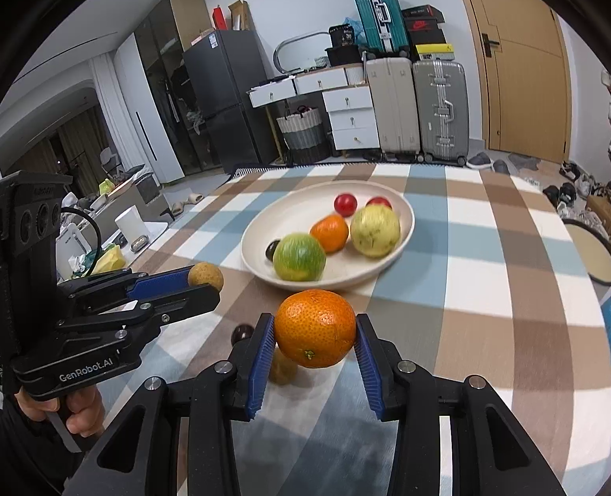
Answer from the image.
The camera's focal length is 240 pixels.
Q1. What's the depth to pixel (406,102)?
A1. 4.2 feet.

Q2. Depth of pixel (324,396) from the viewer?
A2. 0.5 feet.

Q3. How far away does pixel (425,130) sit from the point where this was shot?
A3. 4.4 feet.

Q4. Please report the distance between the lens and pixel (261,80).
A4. 6.0 feet.

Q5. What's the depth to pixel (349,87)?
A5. 4.5 feet.

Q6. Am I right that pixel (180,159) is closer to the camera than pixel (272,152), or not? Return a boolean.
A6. False

